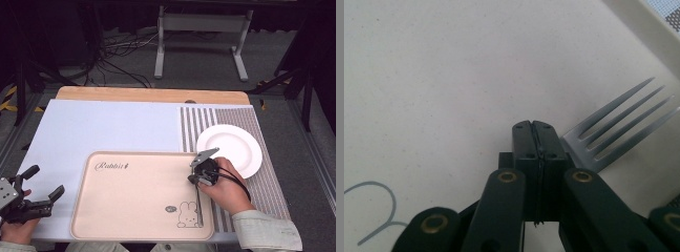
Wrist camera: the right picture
### the depth at the fork @ x=591, y=153?
It's roughly 113 millimetres from the lens.

### Give me the depth of the spot at pixel x=623, y=99.
120 millimetres, roughly.

### How much distance separates the camera from the spot at pixel x=426, y=71?
Depth: 125 millimetres.

### Work out how far the spot at pixel x=671, y=39 is from the camera's viewpoint.
About 118 millimetres.

### distance the fork @ x=591, y=153 and the spot at pixel x=426, y=71
About 98 millimetres, straight-line.

### Could you estimate how far the spot at pixel x=406, y=68 is from the camera?
126 millimetres, roughly.

### Estimate how far from the lens the spot at pixel x=634, y=57 is.
It's roughly 127 millimetres from the lens.

### What's the distance to the spot at pixel x=379, y=164 from the camera position?
I'd estimate 112 millimetres.

